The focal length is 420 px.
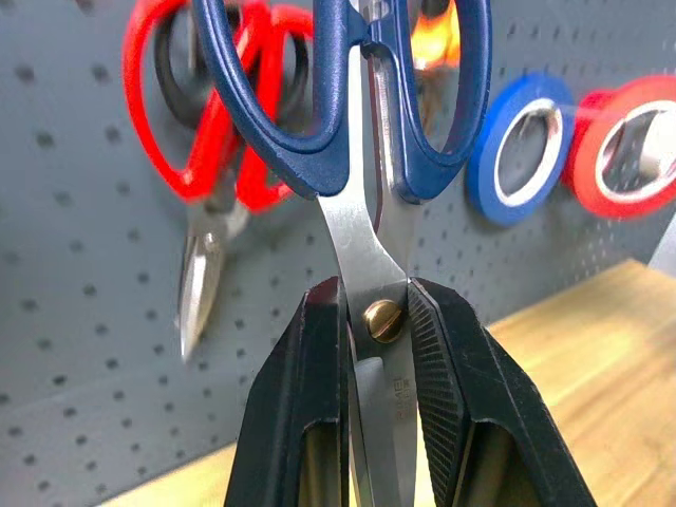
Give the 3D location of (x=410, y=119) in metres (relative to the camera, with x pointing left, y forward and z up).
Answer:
(-0.018, 0.099, 0.032)

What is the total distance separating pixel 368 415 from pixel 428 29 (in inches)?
7.21

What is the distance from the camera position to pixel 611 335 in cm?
42.8

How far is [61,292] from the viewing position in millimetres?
192

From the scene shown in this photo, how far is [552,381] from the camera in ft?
1.218

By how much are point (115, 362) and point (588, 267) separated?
510mm

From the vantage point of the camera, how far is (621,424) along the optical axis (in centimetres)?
33.8

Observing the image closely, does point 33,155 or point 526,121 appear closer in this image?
point 33,155

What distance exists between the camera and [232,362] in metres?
0.267

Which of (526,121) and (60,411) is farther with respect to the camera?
(526,121)

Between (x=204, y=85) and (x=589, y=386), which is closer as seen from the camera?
(x=204, y=85)

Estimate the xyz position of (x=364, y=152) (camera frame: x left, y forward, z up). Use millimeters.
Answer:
(-7, 98, 24)

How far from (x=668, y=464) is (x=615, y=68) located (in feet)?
1.023

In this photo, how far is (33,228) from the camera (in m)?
0.174

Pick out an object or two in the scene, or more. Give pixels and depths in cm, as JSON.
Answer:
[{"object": "blue scissors", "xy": [349, 106], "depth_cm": 9.5}]

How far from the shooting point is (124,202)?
18.6 centimetres

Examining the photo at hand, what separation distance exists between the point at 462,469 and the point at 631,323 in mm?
485

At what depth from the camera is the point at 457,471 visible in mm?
65
